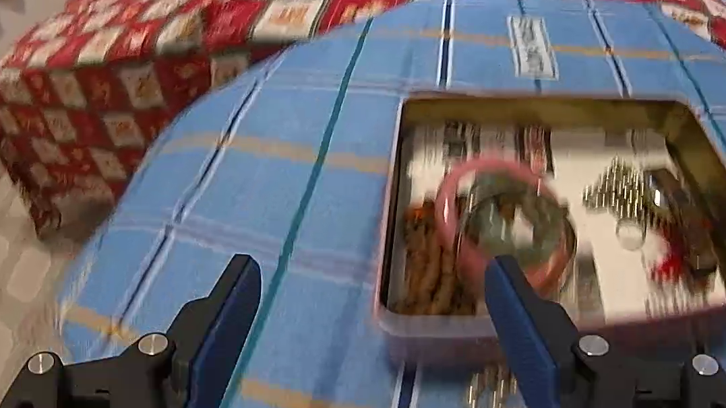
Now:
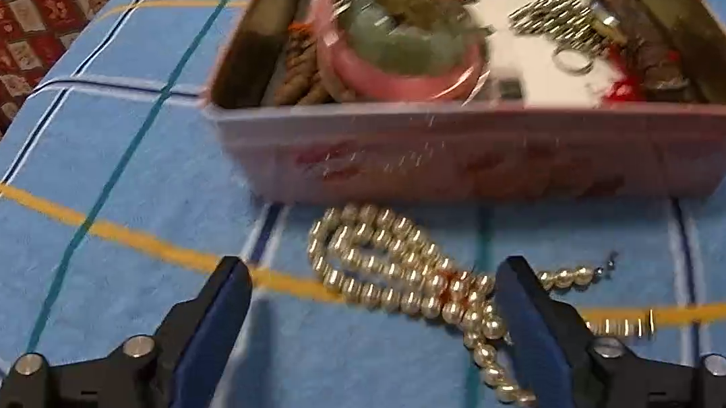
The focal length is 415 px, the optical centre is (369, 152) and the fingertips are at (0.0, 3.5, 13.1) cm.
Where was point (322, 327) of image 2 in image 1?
out of view
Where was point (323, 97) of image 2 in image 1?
[454, 290]
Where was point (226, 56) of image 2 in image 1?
[383, 258]
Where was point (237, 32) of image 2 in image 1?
[386, 229]
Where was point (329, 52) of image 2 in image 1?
[459, 251]
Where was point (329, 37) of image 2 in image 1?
[457, 234]
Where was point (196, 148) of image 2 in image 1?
[329, 318]
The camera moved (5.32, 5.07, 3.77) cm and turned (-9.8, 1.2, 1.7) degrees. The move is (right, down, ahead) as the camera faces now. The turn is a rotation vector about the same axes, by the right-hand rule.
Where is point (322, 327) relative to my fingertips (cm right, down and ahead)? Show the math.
Same point in image 1: out of view, so can't triangulate
Depth by eye ≈ 12.2 cm
Right of the camera ≈ -1.5 cm
Down from the camera ≈ 5.5 cm
From the fingertips = (right, down, depth) − fingertips = (-1.5, 5.5, 12.2) − (0.0, 3.5, 13.1) = (-1.5, 2.0, -0.9) cm
Between the fingers? maybe
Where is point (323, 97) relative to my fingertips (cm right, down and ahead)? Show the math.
Same point in image 1: (454, 290)
Lens distortion: small
Without the rotation = (454, 290) rotated by (9.8, -1.2, -1.7) degrees = (445, 212)
Parallax in x = 445 − 323 = 122 px
Pixels from centre = 445 − 369 = 76 px
Depth = (focal length × move right − pixels from centre × move ahead) / parallax = (415 × 5.32 − 76 × 3.77) / 122 = (2207.8 − 286.52) / 122 = 1921.28 / 122 = 15.7 cm
Right of the camera = (x − centre x) × depth / focal length = (323 − 369) × 15.7 / 415 = -1.7 cm
Down from the camera = (y − centre y) × depth / focal length = (97 − 152) × 15.7 / 415 = -2.1 cm
From the fingertips = (right, down, depth) − fingertips = (-1.7, -2.1, 15.7) − (0.0, 3.5, 13.1) = (-1.7, -5.6, 2.6) cm
Between the fingers? no
